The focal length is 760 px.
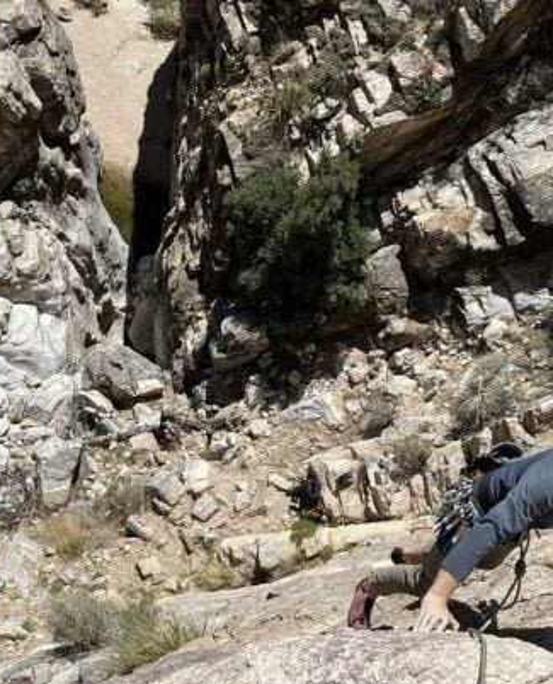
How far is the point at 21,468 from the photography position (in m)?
9.87

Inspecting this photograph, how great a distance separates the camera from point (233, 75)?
40.1 ft

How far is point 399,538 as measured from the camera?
7.01 meters

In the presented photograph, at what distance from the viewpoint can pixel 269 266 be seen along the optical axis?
1064 centimetres

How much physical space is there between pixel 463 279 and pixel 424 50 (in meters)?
3.19

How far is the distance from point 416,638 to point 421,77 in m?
8.36

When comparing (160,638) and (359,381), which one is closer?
(160,638)

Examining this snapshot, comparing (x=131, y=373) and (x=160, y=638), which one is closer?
(x=160, y=638)

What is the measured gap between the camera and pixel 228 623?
18.1 feet

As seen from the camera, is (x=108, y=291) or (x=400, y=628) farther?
(x=108, y=291)

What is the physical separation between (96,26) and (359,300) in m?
13.2

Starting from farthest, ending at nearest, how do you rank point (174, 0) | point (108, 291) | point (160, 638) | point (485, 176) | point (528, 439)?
point (174, 0)
point (108, 291)
point (485, 176)
point (528, 439)
point (160, 638)

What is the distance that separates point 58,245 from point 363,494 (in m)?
7.57

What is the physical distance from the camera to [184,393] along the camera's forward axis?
1189 centimetres

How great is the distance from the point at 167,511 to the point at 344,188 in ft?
15.5

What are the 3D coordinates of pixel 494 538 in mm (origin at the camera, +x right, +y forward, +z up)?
(910, 3314, -818)

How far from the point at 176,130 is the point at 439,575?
45.0ft

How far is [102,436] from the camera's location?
11.0 meters

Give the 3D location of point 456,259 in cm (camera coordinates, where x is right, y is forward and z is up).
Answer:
(235, 1001, 109)

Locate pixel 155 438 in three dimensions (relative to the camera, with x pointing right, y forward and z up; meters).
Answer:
(-1.72, 10.91, -1.36)

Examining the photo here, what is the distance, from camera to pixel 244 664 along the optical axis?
359 centimetres

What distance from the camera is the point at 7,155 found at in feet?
40.2

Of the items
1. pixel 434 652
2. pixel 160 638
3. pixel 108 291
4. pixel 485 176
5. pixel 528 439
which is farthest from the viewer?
pixel 108 291
